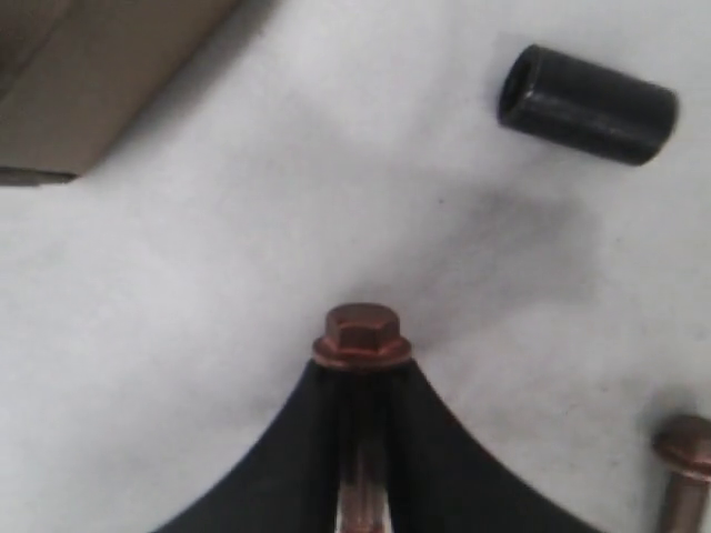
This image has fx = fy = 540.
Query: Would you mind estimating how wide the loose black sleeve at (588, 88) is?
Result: 0.019 metres or so.
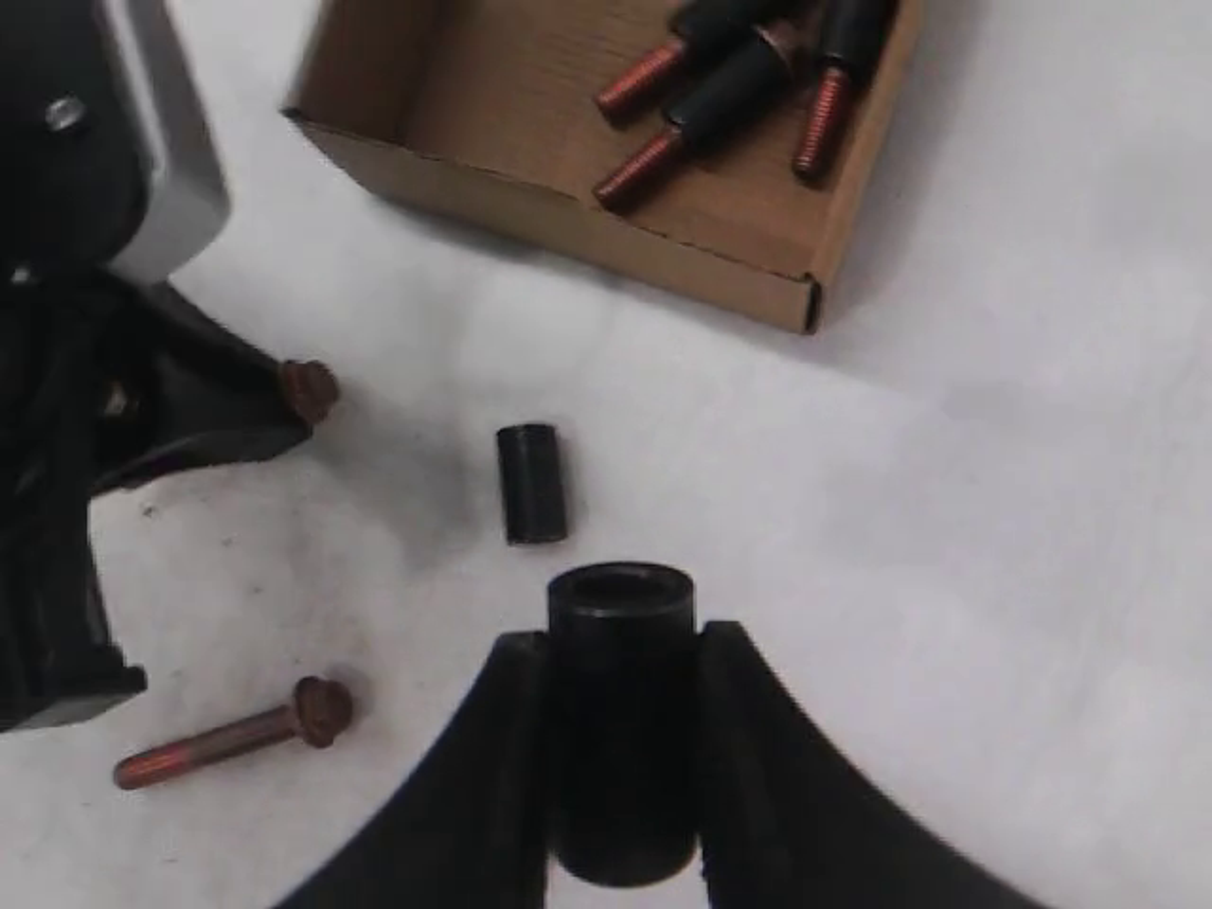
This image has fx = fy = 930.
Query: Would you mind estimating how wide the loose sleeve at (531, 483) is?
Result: 0.018 metres or so.
